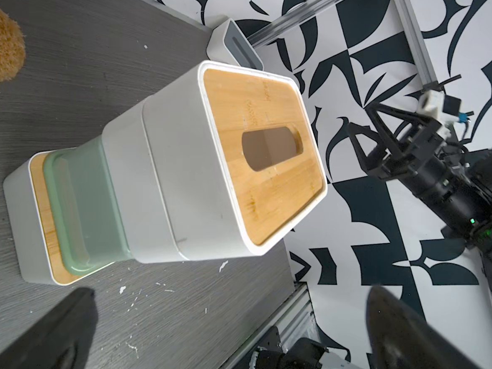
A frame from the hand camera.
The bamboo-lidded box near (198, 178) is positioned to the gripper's left.
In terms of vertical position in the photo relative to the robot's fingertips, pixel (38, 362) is further down.
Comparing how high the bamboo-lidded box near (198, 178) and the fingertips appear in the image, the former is higher.
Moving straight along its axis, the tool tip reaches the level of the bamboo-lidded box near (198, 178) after 90 millimeters.
